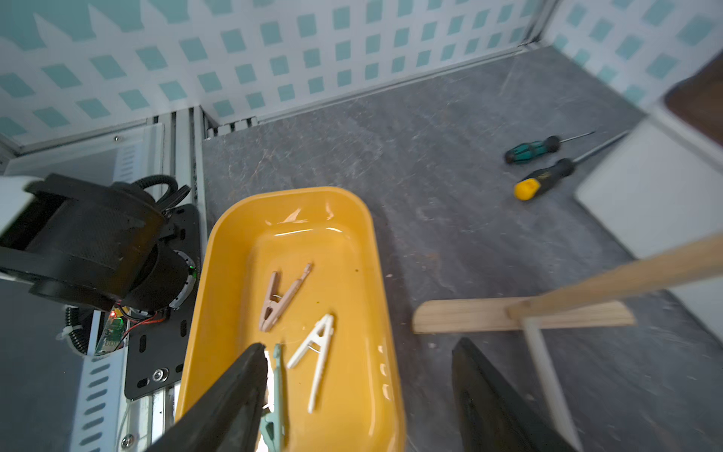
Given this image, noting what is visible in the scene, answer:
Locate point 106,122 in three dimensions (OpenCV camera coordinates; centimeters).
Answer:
(-41.8, -15.0, 42.4)

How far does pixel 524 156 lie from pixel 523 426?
380 mm

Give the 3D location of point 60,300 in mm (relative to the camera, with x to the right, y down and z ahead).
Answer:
(-200, 52, 171)

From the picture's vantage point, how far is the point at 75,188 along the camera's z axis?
0.177 meters

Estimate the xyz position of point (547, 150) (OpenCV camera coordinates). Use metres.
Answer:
(0.281, -0.094, 0.370)

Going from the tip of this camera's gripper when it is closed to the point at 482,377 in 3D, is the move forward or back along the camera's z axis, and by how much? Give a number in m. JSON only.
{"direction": "back", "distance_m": 0.019}

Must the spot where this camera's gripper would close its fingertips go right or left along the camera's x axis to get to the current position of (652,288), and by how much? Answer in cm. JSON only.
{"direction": "right", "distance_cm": 16.6}

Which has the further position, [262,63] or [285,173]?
[262,63]

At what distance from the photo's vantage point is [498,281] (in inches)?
11.47

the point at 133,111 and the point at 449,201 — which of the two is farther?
the point at 133,111

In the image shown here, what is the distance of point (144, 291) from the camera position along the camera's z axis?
0.774 feet

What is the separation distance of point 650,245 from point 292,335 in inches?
15.64

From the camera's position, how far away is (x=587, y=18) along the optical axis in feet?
1.609

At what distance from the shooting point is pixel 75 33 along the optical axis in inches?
12.98

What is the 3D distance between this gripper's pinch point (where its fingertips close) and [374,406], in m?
0.179

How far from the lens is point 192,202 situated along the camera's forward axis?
357 millimetres

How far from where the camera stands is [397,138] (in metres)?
0.410

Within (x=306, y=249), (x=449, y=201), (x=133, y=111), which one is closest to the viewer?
(x=306, y=249)

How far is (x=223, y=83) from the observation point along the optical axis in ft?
1.443

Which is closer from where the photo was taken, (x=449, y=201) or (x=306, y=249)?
(x=306, y=249)

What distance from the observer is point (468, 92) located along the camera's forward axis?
459 millimetres

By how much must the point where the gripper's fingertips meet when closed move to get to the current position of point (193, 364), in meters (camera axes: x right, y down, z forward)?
(-0.130, 0.058, 0.107)

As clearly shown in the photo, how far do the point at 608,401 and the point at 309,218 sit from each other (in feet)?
1.119

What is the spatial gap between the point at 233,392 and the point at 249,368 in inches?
0.41

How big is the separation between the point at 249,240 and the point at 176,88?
0.308m

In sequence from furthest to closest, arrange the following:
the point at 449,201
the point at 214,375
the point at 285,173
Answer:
the point at 285,173
the point at 449,201
the point at 214,375

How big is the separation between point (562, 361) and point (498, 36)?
2.012 ft
